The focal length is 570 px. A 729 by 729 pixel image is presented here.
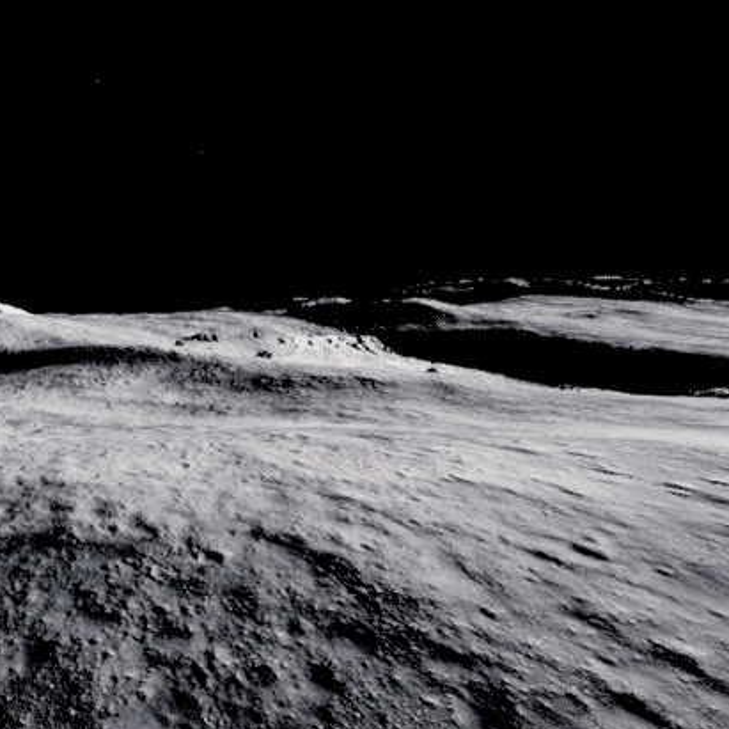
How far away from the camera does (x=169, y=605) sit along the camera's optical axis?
30.7 feet

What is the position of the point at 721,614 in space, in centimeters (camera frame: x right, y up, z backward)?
(591, -421, -1048)

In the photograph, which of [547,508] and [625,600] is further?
[547,508]

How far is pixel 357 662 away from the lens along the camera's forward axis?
8.41m

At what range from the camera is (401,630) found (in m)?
9.23

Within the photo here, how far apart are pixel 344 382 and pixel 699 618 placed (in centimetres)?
5957

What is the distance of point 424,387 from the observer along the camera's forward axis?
67.8 metres

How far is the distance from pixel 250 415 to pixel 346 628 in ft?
141

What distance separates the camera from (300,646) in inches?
341

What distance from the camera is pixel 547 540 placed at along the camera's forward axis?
1294cm

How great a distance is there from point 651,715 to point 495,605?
8.73 feet

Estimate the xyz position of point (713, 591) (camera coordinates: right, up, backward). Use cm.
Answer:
(624, -412, -1125)

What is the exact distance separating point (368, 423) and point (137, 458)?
27.9 metres

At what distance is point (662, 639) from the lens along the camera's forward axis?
9.61 meters

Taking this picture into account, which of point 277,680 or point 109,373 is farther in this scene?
point 109,373

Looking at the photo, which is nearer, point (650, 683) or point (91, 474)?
point (650, 683)

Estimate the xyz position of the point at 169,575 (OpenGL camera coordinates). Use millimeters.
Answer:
(-3609, -3880, -10208)

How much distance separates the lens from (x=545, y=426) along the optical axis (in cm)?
4678

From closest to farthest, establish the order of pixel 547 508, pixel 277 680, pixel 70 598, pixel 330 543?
pixel 277 680
pixel 70 598
pixel 330 543
pixel 547 508

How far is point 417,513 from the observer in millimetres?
13900

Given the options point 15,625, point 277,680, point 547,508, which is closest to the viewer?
point 277,680

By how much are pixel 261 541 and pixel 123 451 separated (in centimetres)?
972

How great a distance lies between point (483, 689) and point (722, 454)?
64.3 ft
